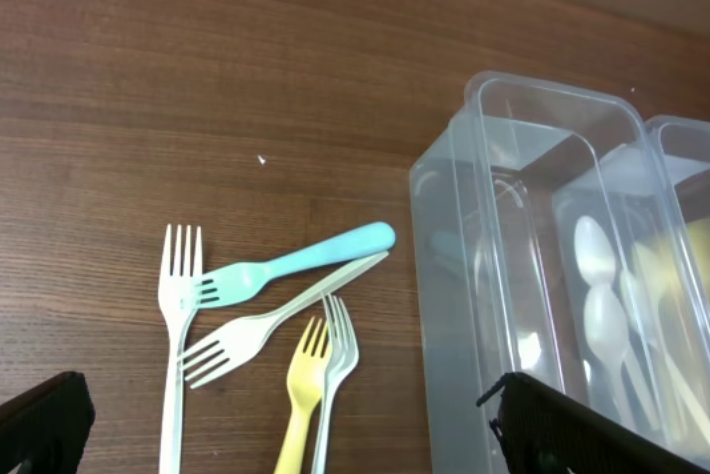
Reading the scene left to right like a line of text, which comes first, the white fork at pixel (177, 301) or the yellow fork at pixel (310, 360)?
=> the white fork
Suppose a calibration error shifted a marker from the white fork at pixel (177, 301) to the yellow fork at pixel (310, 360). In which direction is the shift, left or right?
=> right
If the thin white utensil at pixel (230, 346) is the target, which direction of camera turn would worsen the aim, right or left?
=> right
